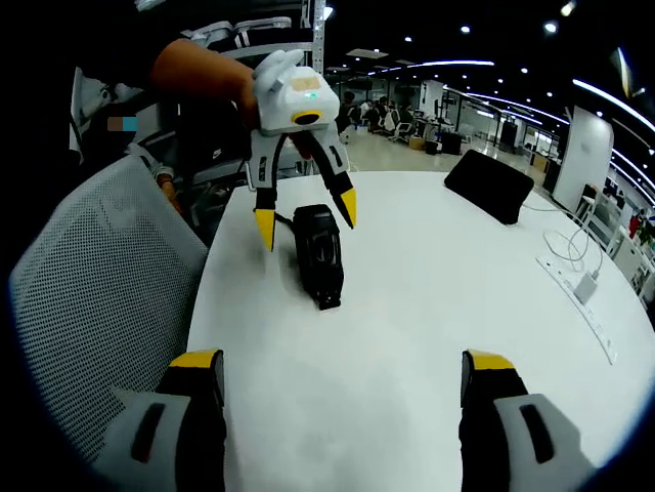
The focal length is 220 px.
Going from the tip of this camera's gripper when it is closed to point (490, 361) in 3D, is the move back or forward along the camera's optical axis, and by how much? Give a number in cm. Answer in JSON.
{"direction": "back", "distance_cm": 4.6}

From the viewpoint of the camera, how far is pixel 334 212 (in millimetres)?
401

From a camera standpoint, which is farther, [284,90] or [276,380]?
[276,380]

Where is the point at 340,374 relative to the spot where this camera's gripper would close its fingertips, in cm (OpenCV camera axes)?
(0.0, 4.9, 4.9)

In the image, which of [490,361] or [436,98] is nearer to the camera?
[490,361]

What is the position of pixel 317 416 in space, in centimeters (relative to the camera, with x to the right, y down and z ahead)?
(-1.5, 13.7, 14.3)

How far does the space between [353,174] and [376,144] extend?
4245 millimetres

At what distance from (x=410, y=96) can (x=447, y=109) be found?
103.3 cm

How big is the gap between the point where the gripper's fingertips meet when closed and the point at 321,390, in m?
0.072

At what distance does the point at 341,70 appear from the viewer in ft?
13.484

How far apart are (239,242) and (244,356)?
19.9cm

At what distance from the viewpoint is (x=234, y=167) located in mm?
903

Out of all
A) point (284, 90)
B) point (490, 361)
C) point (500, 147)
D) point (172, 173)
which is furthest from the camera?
point (500, 147)

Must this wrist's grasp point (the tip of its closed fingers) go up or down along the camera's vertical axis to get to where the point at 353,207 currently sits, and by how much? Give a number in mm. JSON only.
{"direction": "up", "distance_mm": 114}

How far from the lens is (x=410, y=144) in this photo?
13.345 feet

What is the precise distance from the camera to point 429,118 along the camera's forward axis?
4062mm

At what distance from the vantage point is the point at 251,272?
0.277 m

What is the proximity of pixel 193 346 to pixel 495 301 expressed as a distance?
37.6 cm

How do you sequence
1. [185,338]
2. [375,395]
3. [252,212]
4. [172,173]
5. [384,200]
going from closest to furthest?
[375,395]
[185,338]
[252,212]
[384,200]
[172,173]

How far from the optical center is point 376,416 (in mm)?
142

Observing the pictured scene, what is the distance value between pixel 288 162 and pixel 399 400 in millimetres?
1030

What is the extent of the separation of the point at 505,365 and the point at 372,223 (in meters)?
0.318

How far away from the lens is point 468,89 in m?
3.775

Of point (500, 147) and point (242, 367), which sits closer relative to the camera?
point (242, 367)

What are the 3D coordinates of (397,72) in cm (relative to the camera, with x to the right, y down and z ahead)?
(161.3, -468.8, 406.2)

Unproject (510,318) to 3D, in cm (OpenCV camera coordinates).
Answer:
(22.9, 8.7, 20.8)

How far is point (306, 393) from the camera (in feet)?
0.525
